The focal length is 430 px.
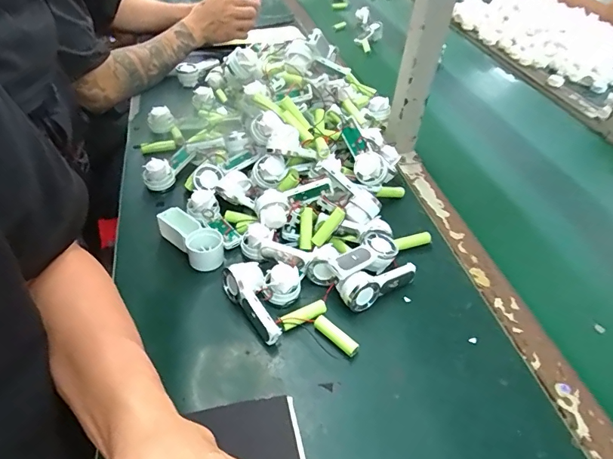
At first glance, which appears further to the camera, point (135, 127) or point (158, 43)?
point (158, 43)

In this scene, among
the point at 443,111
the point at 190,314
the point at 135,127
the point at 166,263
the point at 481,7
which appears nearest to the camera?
the point at 190,314

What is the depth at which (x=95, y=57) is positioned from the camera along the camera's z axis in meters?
0.749

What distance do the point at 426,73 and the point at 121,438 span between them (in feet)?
2.128

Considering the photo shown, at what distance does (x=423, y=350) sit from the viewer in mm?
441

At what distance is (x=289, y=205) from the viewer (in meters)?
0.514

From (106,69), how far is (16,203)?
1.888 feet

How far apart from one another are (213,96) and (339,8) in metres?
0.831

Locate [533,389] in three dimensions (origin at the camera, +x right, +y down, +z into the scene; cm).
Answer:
(21.9, 15.5, 41.5)

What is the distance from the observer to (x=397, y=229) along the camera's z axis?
0.574 m

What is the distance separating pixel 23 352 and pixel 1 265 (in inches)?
2.58

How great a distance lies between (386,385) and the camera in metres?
0.407

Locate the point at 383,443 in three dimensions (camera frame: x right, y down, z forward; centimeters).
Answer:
(6.7, 18.5, 37.0)

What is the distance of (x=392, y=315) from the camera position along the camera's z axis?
474 millimetres

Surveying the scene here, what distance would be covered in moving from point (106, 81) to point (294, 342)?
613 millimetres

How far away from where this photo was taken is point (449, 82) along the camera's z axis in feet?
3.624

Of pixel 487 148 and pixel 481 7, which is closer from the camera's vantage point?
pixel 487 148

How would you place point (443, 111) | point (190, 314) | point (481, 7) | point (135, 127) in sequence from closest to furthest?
point (190, 314) < point (135, 127) < point (443, 111) < point (481, 7)

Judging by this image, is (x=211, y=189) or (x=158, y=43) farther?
(x=158, y=43)

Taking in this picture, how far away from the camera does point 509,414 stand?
39.1cm

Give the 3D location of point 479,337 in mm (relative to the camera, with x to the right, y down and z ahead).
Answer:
(183, 114, 453)

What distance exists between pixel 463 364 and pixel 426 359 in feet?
0.123

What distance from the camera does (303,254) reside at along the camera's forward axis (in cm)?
48.5
